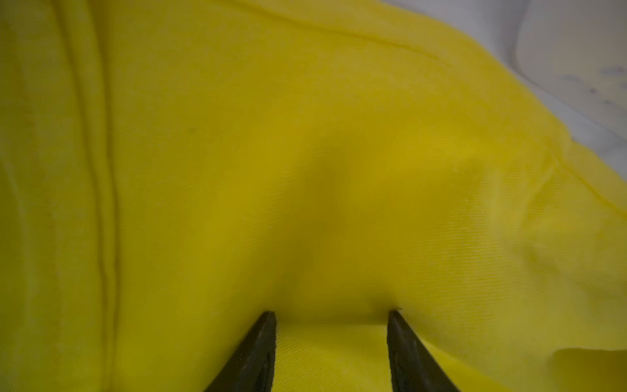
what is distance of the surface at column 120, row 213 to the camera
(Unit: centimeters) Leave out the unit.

8.2

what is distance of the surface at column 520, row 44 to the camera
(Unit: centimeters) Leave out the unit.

9.8

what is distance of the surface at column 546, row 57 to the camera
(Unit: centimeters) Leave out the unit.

10.0

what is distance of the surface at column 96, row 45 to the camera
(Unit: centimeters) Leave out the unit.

7.2

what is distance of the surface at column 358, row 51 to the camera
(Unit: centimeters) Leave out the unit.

8.9

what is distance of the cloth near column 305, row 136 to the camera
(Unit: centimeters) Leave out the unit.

8.9

